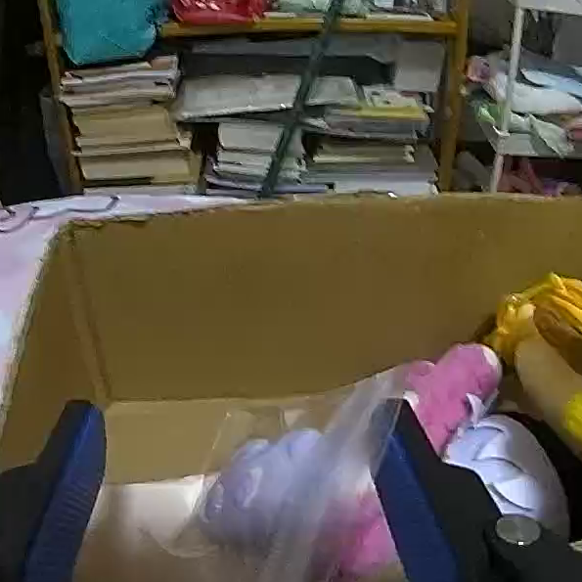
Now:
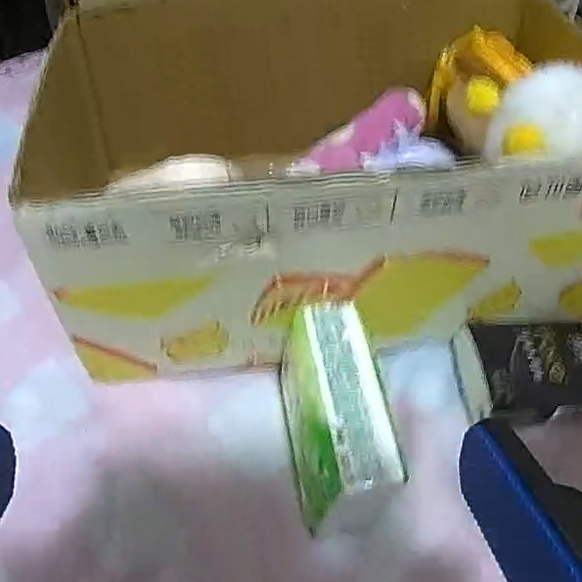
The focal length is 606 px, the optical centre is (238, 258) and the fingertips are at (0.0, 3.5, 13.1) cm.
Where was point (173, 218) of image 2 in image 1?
out of view
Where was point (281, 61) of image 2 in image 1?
[329, 294]
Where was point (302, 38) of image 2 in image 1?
[353, 268]
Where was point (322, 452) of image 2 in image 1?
out of view
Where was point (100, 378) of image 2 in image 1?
out of view
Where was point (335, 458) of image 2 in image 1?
out of view
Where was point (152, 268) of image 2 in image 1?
out of view
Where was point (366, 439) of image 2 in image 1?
out of view
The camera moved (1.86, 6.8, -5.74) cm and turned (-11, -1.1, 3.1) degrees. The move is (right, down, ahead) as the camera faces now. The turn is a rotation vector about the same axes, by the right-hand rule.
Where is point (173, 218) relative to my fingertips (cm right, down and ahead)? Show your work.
Match in image 1: out of view, so can't triangulate
Depth by eye: about 18.5 cm
Right of the camera = (x - centre x) * depth / focal length = (173 - 238) * 18.5 / 606 = -2.0 cm
Down from the camera = (y - centre y) * depth / focal length = (218 - 258) * 18.5 / 606 = -1.2 cm
From the fingertips = (right, down, depth) - fingertips = (-2.0, -1.2, 18.5) - (0.0, 3.5, 13.1) = (-2.0, -4.7, 5.4) cm
Is that point where the fingertips would close? no
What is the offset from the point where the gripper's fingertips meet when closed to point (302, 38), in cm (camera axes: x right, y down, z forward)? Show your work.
Match in image 1: (353, 268)
Lens distortion: too large to triangulate
Depth by eye: about 29.4 cm
Right of the camera: about 3.3 cm
Down from the camera: about -11.3 cm
From the fingertips = (right, down, depth) - fingertips = (3.3, -11.3, 29.4) - (0.0, 3.5, 13.1) = (3.3, -14.8, 16.3) cm
Is that point where the fingertips would close? no
